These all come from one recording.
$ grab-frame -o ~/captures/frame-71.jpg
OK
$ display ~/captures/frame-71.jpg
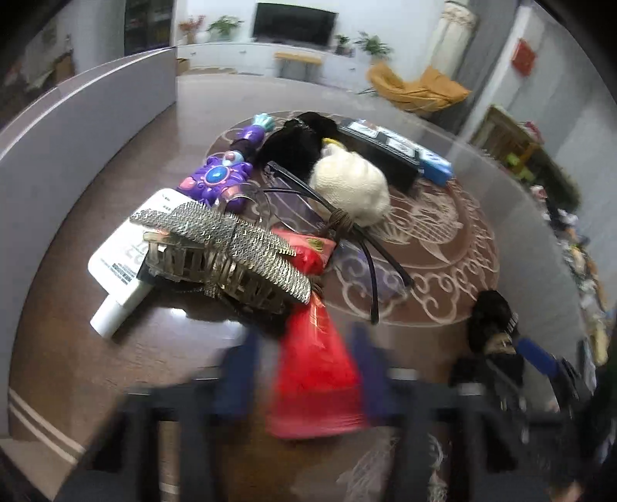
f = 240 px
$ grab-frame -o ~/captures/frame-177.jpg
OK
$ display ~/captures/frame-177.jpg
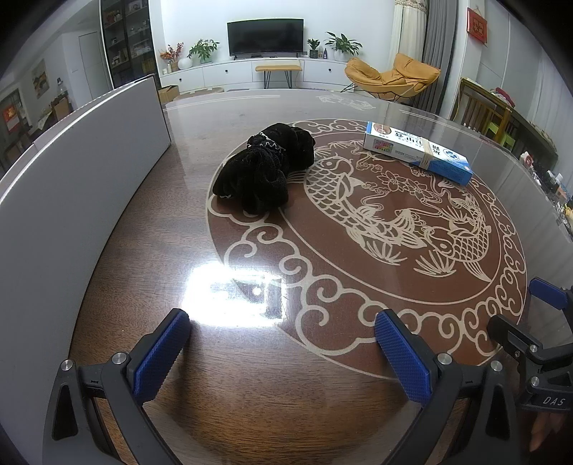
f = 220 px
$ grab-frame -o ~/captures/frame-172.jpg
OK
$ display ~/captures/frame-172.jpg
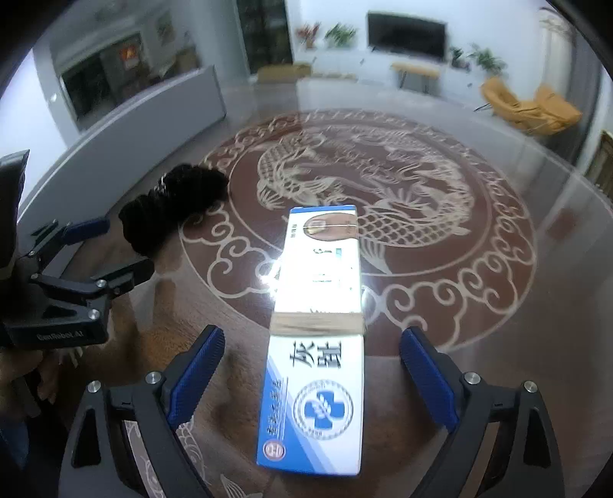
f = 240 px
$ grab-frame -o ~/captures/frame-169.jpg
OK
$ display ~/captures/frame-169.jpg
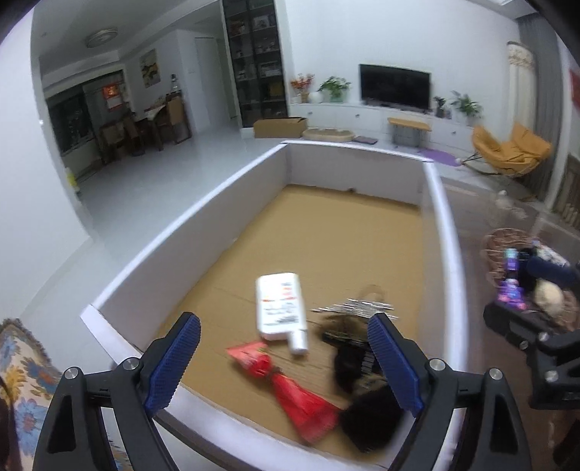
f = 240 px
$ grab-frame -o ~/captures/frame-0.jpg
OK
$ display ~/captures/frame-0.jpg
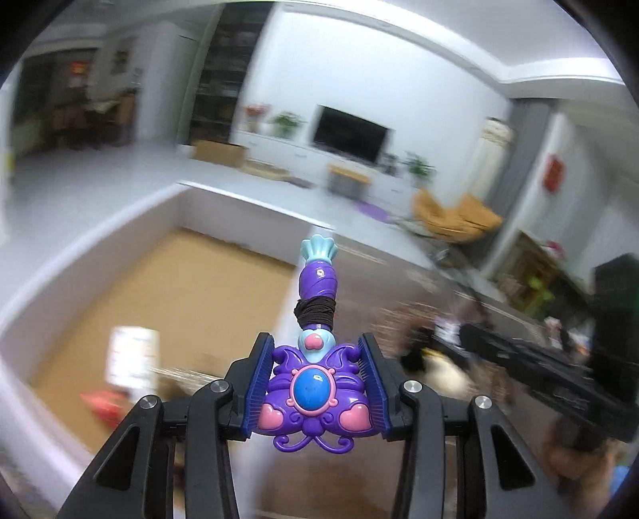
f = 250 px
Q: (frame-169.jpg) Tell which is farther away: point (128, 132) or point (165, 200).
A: point (128, 132)
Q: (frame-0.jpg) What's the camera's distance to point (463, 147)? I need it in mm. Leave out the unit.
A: 2440
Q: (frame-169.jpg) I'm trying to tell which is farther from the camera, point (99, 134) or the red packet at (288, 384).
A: point (99, 134)
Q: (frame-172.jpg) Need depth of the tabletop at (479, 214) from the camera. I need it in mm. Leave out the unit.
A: 194
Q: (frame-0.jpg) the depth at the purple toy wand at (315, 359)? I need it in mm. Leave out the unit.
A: 111
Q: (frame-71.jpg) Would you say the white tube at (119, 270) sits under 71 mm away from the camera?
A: no
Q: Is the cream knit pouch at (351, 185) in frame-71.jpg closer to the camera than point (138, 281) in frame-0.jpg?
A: yes
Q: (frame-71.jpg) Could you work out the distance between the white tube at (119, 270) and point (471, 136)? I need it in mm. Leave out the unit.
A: 2928
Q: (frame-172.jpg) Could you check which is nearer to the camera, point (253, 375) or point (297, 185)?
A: point (253, 375)
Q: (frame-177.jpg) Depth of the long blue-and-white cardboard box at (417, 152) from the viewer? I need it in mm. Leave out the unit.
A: 213
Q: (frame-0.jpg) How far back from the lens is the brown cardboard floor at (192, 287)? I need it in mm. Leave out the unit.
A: 373
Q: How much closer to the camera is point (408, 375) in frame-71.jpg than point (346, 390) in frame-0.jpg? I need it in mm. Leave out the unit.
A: 22
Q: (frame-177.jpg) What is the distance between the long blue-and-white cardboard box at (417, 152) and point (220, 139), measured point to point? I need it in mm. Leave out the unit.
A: 256
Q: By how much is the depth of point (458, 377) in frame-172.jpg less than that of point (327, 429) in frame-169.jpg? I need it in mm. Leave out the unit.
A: 82
